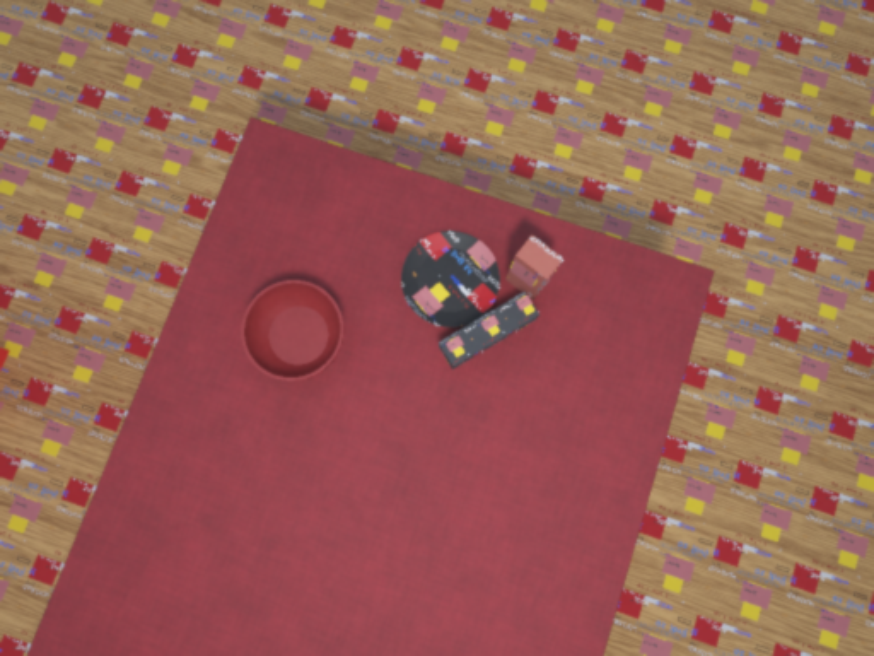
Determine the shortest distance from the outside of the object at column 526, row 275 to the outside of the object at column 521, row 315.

0.008 m

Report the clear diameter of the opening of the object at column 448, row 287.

0.162 m

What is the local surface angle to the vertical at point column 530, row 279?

0°

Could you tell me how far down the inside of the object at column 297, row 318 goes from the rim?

0.054 m

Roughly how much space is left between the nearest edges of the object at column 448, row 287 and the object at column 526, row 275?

0.010 m

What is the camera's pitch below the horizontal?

80°

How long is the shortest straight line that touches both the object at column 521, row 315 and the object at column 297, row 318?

0.152 m

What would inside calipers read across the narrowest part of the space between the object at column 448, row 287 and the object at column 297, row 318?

0.112 m

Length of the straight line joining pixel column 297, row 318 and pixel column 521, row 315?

0.370 m

